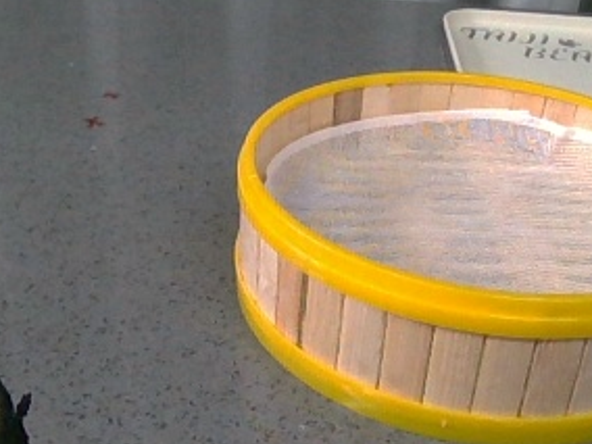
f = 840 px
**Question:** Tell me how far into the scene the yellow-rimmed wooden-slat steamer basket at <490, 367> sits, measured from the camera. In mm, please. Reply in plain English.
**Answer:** From where the picture was taken, the yellow-rimmed wooden-slat steamer basket at <490, 367> is about 297 mm away.

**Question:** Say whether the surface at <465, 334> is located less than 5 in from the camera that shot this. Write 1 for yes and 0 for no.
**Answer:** 0

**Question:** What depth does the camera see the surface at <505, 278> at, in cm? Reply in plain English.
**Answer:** The camera sees the surface at <505, 278> at a depth of 36.3 cm.

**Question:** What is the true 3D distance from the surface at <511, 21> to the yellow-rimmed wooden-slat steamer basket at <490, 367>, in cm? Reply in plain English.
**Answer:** As the crow flies, the surface at <511, 21> to the yellow-rimmed wooden-slat steamer basket at <490, 367> is 57.1 cm.

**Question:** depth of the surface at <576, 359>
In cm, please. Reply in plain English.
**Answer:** The camera sees the surface at <576, 359> at a depth of 29.6 cm.

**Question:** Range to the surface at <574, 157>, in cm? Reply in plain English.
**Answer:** Seen from the camera, the surface at <574, 157> lies at a depth of 45.2 cm.

